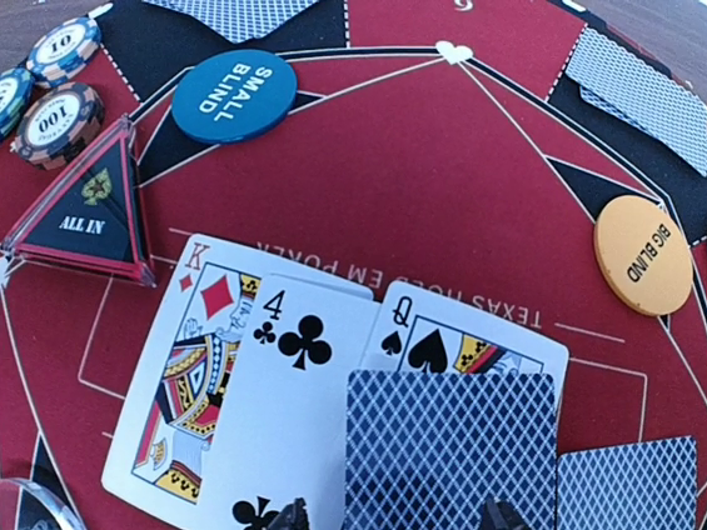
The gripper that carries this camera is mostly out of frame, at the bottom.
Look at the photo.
Prompt: What 3D move, in the hand's own frame, puts the fingertips on the card at <280, 438> (cm)?
Response: 3.1 left / 0.9 up / 2.0 forward

Prompt: Determine the lateral and vertical displacement of the end effector required to align it with the black all-in triangle at <83, 224> in the gripper's own frame. Use cm.
Response: 10.5 left / 6.3 up

Prompt: What's the distance from my viewpoint to the black all-in triangle at <83, 224> (cm)?
Response: 11.5

